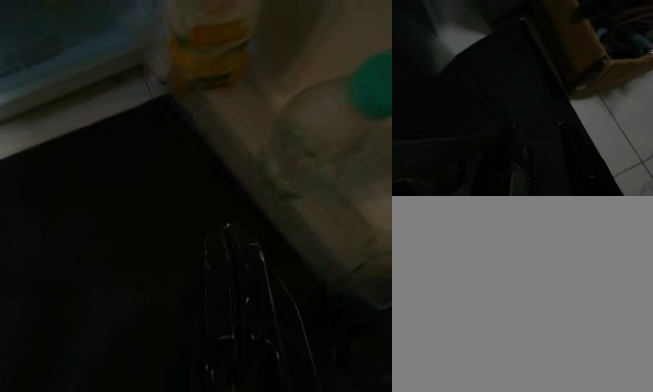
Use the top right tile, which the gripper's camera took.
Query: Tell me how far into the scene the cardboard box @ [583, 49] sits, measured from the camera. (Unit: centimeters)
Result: roughly 37.3 centimeters
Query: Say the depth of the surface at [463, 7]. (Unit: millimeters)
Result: roughly 834 millimeters
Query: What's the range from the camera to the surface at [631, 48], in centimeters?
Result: roughly 39.2 centimeters
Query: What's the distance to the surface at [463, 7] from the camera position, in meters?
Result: roughly 0.834 meters
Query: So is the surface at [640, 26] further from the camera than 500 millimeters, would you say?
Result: no
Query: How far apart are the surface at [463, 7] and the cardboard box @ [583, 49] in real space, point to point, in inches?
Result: roughly 28.4 inches
